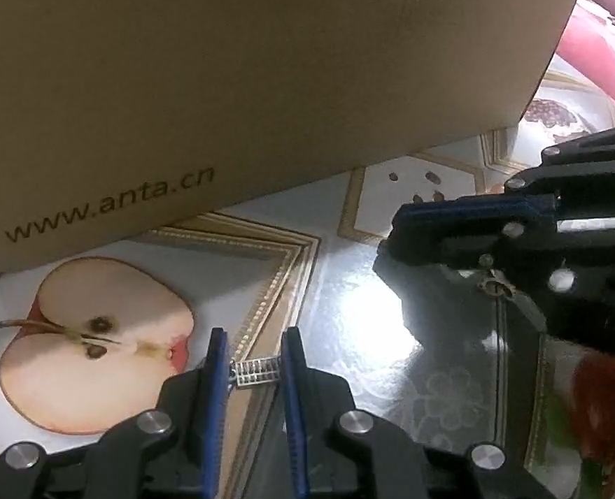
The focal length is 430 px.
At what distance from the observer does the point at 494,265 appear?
12.9 centimetres

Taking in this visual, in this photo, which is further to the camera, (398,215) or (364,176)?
(364,176)

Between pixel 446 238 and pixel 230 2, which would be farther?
pixel 446 238

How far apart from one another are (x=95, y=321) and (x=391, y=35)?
14.1 cm

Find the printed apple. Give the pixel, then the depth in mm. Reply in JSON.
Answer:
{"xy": [99, 344], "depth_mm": 125}

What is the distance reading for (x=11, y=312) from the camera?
12.3 cm

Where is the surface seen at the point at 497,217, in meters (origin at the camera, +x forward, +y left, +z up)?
(0.132, -0.063, 0.010)

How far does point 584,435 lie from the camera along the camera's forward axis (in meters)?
0.13

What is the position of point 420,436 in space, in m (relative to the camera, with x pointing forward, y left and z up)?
(0.124, -0.037, -0.059)

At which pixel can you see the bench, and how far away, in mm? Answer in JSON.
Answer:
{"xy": [344, 295], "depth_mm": 151}

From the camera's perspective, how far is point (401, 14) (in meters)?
0.13

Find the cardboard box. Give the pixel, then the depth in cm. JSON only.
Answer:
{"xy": [183, 72], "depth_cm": 10.8}

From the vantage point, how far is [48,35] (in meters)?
0.08

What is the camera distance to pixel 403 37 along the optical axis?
13.8 centimetres

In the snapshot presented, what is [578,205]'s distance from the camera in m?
0.14

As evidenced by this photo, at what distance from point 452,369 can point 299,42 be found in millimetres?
118

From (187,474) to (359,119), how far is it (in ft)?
0.46

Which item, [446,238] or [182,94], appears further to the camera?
[446,238]

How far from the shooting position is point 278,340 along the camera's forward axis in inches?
5.40

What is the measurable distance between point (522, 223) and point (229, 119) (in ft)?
0.33
